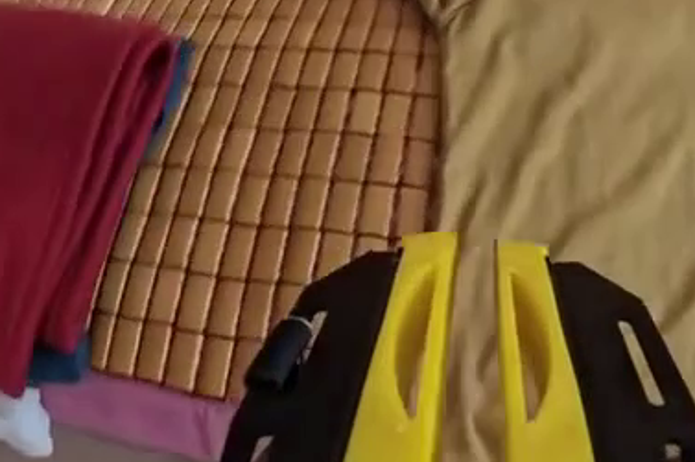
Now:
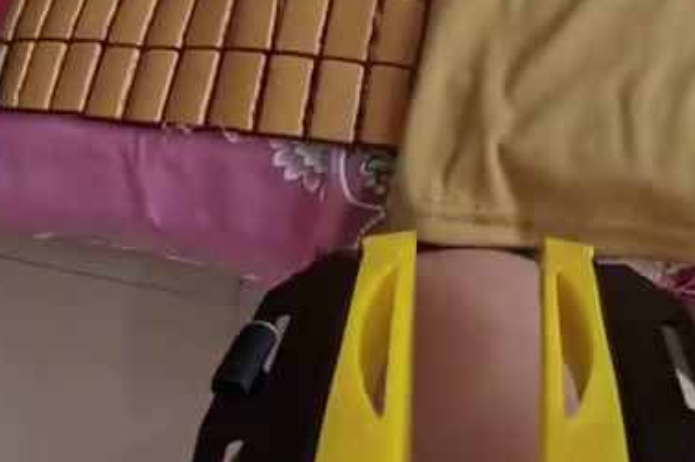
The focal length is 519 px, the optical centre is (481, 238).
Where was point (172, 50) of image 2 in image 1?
[228, 339]
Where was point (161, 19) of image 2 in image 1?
[217, 310]
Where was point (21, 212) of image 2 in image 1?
[109, 437]
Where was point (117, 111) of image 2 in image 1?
[189, 385]
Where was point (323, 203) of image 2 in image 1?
hidden
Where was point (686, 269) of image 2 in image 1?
out of view
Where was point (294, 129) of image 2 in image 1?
hidden
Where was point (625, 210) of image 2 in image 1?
hidden
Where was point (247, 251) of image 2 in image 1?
out of view
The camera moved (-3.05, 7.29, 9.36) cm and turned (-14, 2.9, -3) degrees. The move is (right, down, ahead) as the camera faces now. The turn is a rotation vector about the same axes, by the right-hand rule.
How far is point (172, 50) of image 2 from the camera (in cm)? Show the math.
In image 1: (228, 339)
Lens distortion: too large to triangulate
Estimated depth ≈ 22.4 cm
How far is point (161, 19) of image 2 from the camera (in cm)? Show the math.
In image 1: (217, 310)
Lens distortion: too large to triangulate
Estimated depth ≈ 22.6 cm
